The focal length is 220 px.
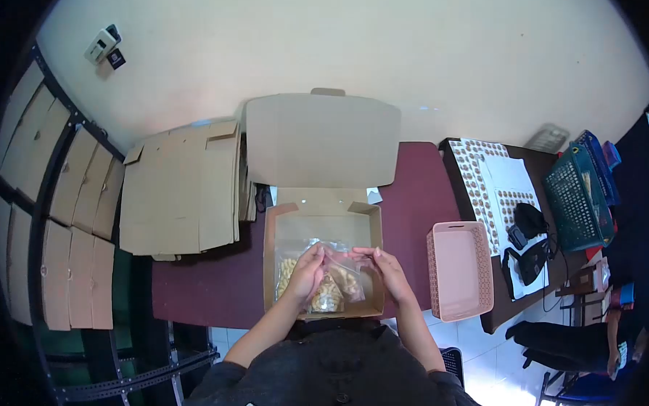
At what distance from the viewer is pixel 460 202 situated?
0.788m

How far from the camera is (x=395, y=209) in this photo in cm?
75.6

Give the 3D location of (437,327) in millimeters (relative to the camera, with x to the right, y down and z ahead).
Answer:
(774, 865, 1220)

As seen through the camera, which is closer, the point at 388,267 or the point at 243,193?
the point at 388,267

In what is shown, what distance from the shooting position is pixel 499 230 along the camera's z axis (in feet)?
2.177

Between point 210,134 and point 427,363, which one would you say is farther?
point 210,134

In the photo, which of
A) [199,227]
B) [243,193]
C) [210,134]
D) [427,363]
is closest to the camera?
[427,363]

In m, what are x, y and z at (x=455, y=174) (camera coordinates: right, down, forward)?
(0.543, -0.120, 0.804)

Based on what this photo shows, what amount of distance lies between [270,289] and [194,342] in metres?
1.077

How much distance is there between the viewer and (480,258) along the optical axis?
63.6cm

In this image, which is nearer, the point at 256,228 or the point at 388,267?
the point at 388,267

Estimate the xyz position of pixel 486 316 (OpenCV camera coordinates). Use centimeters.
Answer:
(57.3, 40.5, 55.9)

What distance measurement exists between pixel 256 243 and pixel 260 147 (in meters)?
0.313

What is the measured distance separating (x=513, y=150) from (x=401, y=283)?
3.481 ft

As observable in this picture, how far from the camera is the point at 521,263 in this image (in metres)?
0.589

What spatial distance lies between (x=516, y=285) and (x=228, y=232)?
0.999 m

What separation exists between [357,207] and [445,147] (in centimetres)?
54.1

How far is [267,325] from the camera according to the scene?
363 mm

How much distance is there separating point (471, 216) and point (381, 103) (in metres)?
0.533

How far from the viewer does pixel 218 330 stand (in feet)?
3.881

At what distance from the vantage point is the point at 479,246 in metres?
0.650

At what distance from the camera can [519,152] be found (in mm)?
841

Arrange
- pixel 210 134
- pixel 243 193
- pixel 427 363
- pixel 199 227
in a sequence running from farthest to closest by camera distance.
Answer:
pixel 243 193 → pixel 210 134 → pixel 199 227 → pixel 427 363
